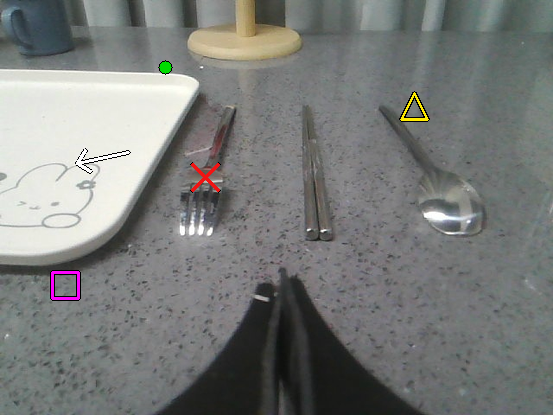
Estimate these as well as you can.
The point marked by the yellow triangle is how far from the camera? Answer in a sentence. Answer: The point marked by the yellow triangle sits about 387 mm away.
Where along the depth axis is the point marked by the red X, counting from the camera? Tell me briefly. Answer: Somewhere near 251 mm.
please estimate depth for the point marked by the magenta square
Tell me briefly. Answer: Approximately 199 mm.
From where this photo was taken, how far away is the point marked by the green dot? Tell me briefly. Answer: 481 mm or so.
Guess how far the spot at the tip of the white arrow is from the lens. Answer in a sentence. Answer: I'd estimate 291 mm.
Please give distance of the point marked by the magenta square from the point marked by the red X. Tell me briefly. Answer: Around 93 mm, point to point.
